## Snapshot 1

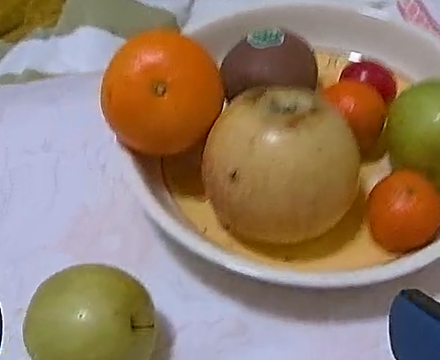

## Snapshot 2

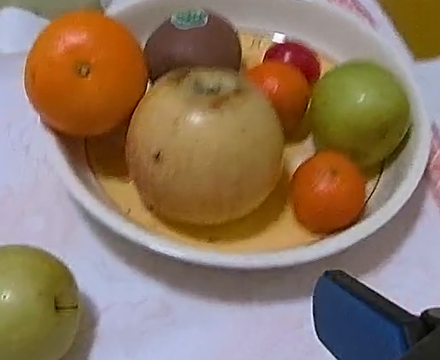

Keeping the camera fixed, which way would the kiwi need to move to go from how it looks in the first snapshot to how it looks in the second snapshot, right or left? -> left
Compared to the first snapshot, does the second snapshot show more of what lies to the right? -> yes
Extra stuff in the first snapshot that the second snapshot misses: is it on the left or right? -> left
